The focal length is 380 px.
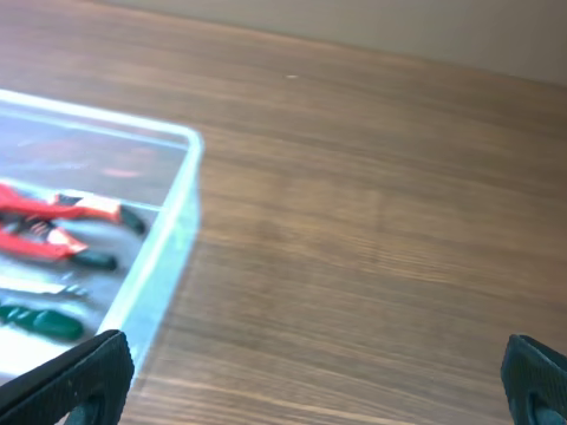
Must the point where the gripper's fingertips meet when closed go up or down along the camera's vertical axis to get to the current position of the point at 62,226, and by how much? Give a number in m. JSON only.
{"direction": "up", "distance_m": 0.023}

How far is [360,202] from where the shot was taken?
0.39m

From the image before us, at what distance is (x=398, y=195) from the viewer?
40.1cm

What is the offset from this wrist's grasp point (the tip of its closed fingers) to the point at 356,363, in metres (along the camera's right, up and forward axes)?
(0.049, -0.082, 0.198)

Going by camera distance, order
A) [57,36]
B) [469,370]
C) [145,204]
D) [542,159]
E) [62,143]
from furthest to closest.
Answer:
[57,36]
[542,159]
[62,143]
[145,204]
[469,370]

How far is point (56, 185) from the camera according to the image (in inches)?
15.06

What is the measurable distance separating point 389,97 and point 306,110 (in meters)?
0.12

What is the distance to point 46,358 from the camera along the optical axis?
28.7 centimetres

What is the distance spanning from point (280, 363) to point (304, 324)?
0.04 m

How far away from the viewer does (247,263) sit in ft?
1.12

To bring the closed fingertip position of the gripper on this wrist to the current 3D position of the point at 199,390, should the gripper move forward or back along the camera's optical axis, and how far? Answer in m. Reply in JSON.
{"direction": "forward", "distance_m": 0.183}

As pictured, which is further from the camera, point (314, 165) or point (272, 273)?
point (314, 165)

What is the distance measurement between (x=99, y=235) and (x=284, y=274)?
0.546 feet

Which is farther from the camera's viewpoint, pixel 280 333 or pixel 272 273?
pixel 272 273

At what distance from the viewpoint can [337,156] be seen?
43.3cm

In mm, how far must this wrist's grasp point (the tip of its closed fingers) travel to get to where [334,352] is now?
218

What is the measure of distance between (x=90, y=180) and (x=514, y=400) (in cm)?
39.7

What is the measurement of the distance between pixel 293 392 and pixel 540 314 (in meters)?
0.23

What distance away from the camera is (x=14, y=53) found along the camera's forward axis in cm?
51.2

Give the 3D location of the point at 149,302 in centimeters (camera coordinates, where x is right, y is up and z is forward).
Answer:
(-10.5, -7.1, 31.3)

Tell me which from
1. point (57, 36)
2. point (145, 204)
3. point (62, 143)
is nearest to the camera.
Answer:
point (145, 204)

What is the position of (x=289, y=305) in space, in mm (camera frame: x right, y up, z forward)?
(6, -77, 320)

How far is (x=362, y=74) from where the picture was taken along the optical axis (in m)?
0.54

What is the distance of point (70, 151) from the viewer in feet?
1.35

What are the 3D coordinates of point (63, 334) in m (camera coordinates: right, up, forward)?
(-0.156, -0.087, 0.286)

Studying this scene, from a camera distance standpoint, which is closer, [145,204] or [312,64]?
[145,204]

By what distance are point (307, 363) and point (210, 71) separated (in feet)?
1.29
